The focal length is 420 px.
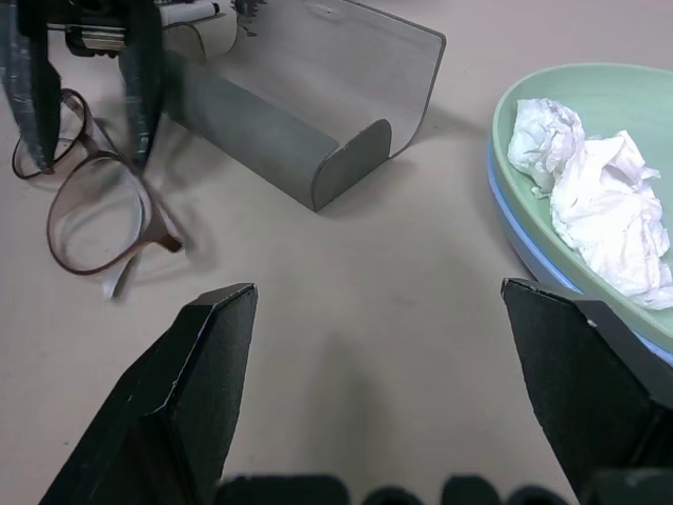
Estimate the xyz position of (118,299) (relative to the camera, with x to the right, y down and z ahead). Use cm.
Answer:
(-7.8, 1.7, 15.0)

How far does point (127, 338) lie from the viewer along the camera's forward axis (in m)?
0.14

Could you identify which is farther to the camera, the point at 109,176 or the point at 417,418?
the point at 109,176

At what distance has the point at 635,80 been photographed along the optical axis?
212mm

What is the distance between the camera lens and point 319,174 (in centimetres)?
16.9

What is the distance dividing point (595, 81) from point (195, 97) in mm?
201

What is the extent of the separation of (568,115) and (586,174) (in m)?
0.03

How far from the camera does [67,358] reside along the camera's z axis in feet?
0.44

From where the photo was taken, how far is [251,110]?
18.5cm

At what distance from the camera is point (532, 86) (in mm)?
190

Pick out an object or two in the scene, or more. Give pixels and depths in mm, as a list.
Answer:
- light blue plate [515, 237]: 155 mm

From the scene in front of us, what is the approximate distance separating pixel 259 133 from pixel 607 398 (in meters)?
0.16

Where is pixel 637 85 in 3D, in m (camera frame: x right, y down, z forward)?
(0.161, -0.088, 0.213)

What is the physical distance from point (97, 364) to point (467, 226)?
0.15 metres

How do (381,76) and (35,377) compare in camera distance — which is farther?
(381,76)

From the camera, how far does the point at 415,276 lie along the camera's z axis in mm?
163

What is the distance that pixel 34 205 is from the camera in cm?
17.7

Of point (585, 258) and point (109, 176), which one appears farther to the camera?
point (109, 176)
